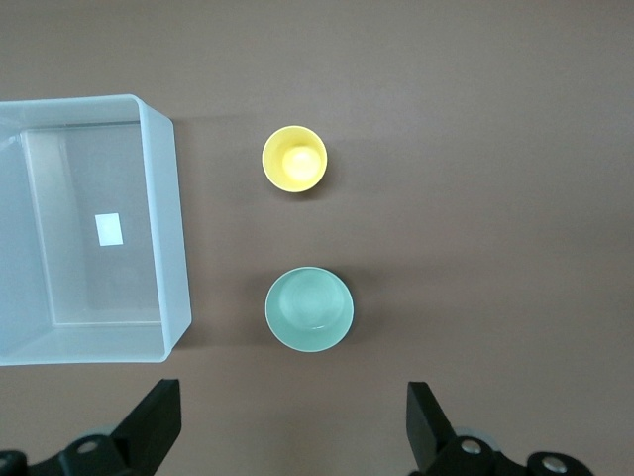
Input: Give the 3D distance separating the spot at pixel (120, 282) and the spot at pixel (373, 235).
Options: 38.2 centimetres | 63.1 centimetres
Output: 38.2 centimetres
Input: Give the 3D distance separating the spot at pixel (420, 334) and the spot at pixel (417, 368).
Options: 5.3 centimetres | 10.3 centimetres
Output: 5.3 centimetres
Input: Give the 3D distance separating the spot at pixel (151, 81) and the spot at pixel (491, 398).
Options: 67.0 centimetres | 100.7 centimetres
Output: 67.0 centimetres
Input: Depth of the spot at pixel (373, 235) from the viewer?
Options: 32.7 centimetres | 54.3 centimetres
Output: 54.3 centimetres
